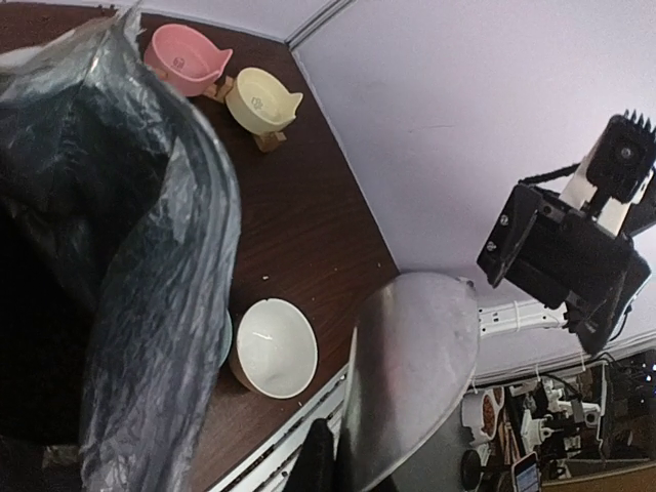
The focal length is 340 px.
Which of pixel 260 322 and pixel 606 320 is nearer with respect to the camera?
pixel 606 320

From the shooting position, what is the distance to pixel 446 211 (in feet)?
2.450

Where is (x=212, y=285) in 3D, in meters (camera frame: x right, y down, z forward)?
(-0.037, 0.009, 0.097)

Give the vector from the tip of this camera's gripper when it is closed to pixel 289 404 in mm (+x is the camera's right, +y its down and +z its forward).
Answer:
(-65, 147, 341)

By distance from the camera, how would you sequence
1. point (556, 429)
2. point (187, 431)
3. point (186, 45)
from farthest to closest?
point (556, 429)
point (186, 45)
point (187, 431)

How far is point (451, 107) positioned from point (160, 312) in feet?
2.412

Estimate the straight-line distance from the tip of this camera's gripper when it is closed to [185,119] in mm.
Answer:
116

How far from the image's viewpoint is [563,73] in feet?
1.724

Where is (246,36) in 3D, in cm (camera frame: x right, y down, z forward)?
(-20.0, -48.6, 64.1)

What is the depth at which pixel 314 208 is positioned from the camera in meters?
0.621

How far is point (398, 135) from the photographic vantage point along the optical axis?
2.481 feet

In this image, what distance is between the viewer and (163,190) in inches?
4.79

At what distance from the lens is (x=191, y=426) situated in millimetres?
76

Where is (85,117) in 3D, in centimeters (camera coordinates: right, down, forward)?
(-12.2, -6.7, 12.7)

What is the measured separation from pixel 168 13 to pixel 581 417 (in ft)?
4.321

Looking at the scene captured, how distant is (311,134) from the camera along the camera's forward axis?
2.286 ft

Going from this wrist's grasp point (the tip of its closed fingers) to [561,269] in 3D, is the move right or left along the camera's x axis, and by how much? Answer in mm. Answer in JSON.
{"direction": "right", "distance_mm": 154}

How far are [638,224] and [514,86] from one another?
1.676ft

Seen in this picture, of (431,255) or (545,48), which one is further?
(431,255)

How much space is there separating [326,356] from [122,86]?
47.0 cm

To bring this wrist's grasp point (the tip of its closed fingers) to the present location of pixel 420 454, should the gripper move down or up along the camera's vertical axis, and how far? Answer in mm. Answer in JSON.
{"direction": "down", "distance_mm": 351}

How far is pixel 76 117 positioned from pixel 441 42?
0.741m

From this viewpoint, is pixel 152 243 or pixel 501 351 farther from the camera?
pixel 501 351

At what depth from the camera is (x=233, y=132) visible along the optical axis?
20.60 inches

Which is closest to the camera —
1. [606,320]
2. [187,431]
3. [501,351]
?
[187,431]

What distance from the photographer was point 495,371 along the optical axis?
0.776m

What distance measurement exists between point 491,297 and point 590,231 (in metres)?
0.604
